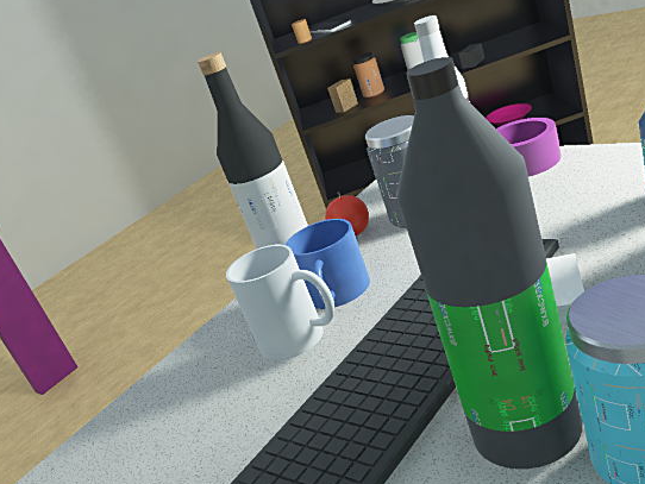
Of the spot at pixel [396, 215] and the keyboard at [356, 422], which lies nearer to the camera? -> The keyboard at [356, 422]
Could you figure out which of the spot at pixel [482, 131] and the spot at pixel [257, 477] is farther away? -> The spot at pixel [257, 477]
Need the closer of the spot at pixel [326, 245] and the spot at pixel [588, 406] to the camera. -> The spot at pixel [588, 406]
